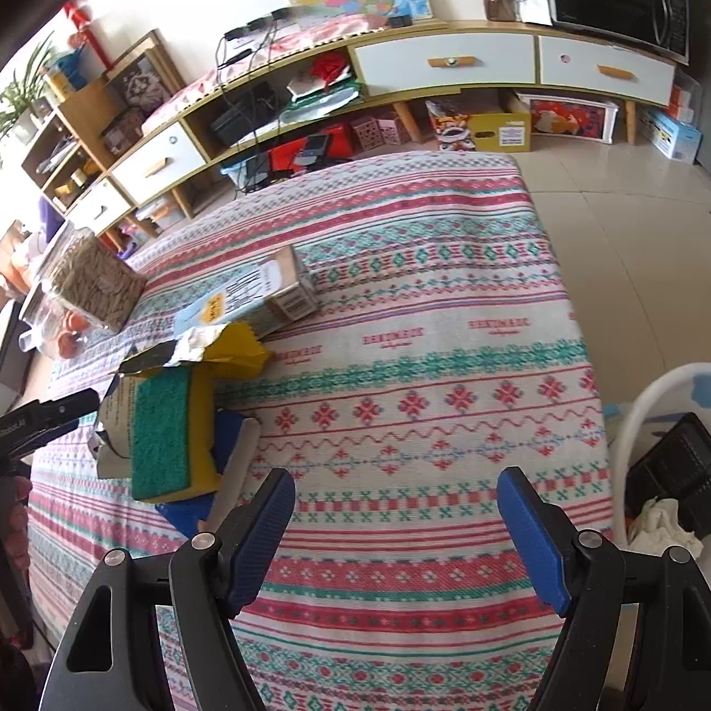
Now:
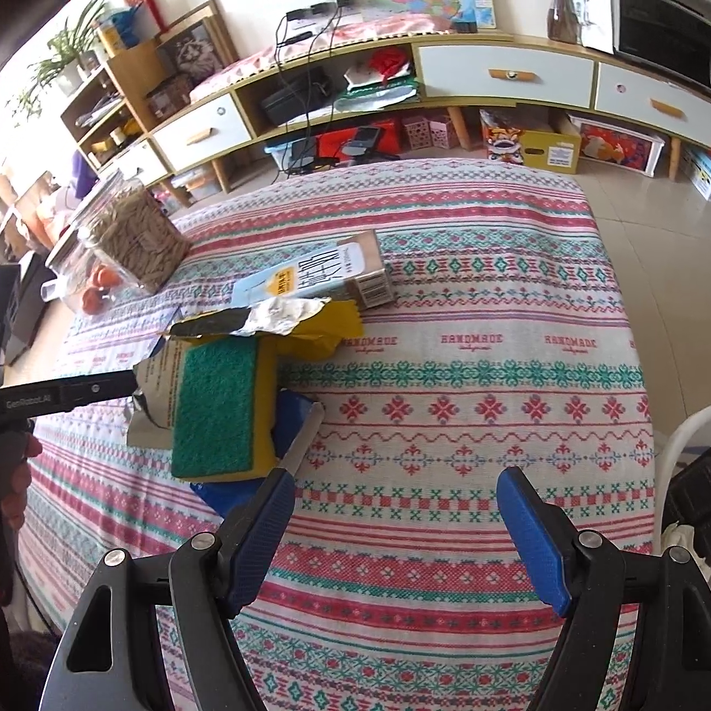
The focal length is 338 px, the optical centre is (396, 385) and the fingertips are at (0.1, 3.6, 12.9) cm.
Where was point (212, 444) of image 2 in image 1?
[159, 468]
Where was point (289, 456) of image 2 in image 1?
[231, 471]
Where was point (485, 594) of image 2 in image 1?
[424, 593]
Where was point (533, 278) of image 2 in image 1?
[456, 263]
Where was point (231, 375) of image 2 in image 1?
[170, 403]
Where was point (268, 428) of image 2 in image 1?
[207, 447]
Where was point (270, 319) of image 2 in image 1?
[189, 348]
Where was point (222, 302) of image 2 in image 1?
[172, 334]
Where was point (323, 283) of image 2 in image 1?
[246, 305]
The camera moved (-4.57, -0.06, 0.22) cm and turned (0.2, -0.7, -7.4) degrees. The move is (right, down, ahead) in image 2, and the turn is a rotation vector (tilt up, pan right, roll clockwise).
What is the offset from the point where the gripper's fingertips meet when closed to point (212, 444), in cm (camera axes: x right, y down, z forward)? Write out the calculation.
Match in image 1: (159, 468)
Lens distortion: too large to triangulate
Depth by eye ≈ 16.0 cm
Right of the camera ≈ -9.9 cm
Down from the camera ≈ 3.2 cm
Offset = (right, down, depth) − fingertips = (-9.9, 3.2, 16.0) − (0.1, 3.6, 12.9) = (-10.0, -0.4, 3.1) cm
Between the fingers? no
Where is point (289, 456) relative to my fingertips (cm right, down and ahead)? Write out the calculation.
Match in image 1: (231, 471)
Lens distortion: too large to triangulate
Depth by eye ≈ 18.6 cm
Right of the camera ≈ -6.2 cm
Down from the camera ≈ 4.1 cm
Offset = (right, down, depth) − fingertips = (-6.2, 4.1, 18.6) − (0.1, 3.6, 12.9) = (-6.3, 0.5, 5.7) cm
Between the fingers? no
